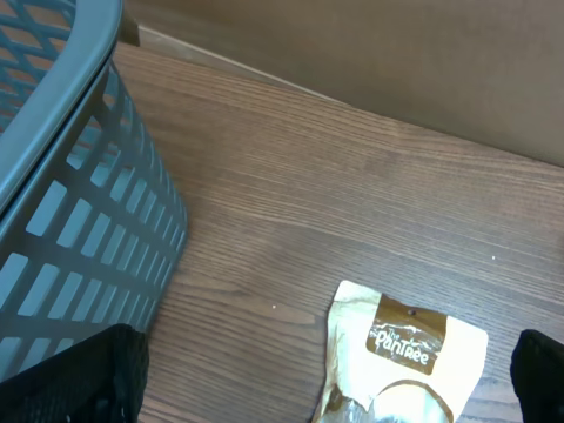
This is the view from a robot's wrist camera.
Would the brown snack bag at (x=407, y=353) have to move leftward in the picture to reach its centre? yes
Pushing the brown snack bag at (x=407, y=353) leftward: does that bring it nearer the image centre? yes
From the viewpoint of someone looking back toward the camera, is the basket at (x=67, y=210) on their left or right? right
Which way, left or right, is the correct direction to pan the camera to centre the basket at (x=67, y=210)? left
